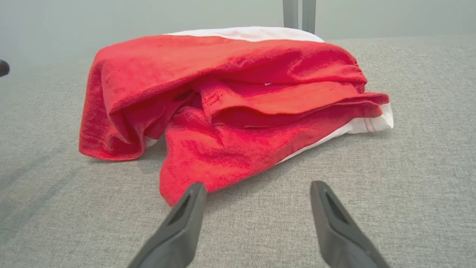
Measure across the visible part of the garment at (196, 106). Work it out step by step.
Real span ~ 24.2 cm
Edge pixels: (79, 147), (350, 53)
Span in pixels = sqrt((350 - 79)**2 + (147 - 53)**2) = 287 px
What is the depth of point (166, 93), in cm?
18.8
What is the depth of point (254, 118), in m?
0.185
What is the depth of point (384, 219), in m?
0.172
